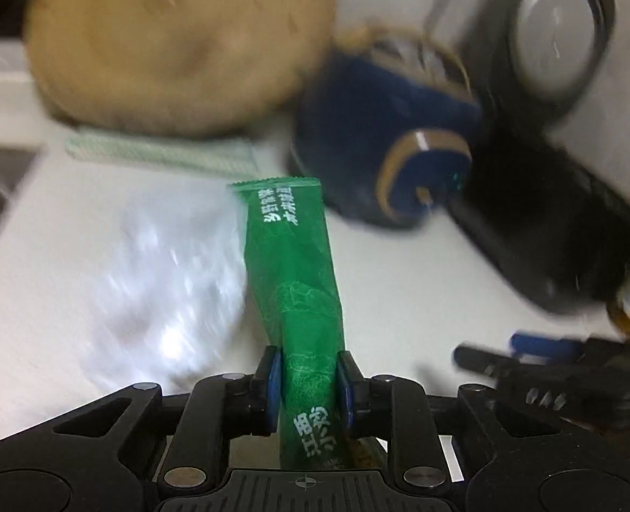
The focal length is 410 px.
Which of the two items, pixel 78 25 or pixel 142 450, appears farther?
pixel 78 25

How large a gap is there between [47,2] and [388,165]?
0.472 metres

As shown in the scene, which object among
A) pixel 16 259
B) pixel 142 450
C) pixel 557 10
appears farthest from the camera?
pixel 557 10

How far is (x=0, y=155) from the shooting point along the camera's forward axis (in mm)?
381

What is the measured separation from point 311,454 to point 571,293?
17.81 inches

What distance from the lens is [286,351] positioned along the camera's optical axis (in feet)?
0.455

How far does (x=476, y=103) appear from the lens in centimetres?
40.7

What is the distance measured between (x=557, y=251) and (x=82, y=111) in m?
0.610

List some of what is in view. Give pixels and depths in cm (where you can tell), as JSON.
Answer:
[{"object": "green wrapper", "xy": [298, 278]}, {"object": "desk", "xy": [412, 272], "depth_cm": 42.5}]

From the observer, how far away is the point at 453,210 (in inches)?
23.65

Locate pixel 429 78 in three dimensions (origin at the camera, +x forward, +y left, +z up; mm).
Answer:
(375, -117, 180)

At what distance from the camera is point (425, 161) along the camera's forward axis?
0.404m

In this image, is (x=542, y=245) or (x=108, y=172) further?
(x=542, y=245)

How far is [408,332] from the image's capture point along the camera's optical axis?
0.343 metres

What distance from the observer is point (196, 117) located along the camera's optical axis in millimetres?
466

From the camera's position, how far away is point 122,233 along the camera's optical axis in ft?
1.068

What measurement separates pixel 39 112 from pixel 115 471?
0.581 metres

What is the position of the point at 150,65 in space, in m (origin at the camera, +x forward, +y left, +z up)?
(0.426, 0.198, 0.231)
